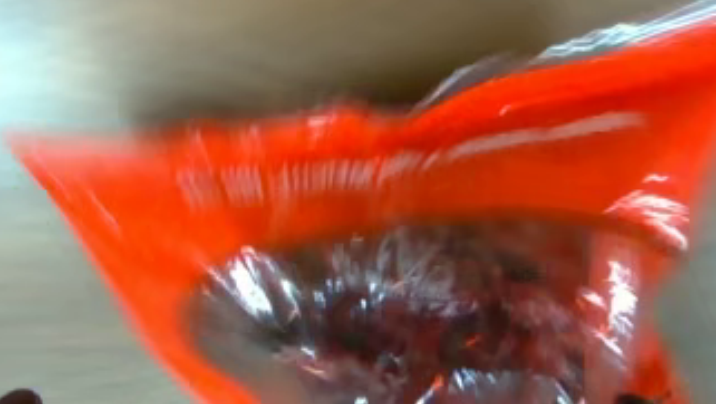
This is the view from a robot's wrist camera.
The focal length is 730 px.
- which nearer the spot at pixel 175,391 or the spot at pixel 242,41: The spot at pixel 242,41
- lens-to-spot at pixel 358,378 distance: 135 millimetres
- the spot at pixel 358,378 → the spot at pixel 242,41 length: 65 millimetres
- the spot at pixel 701,16 camera range: 121 millimetres
- depth reading for the spot at pixel 50,43: 127 millimetres
- the spot at pixel 382,77 range from camera: 127 millimetres
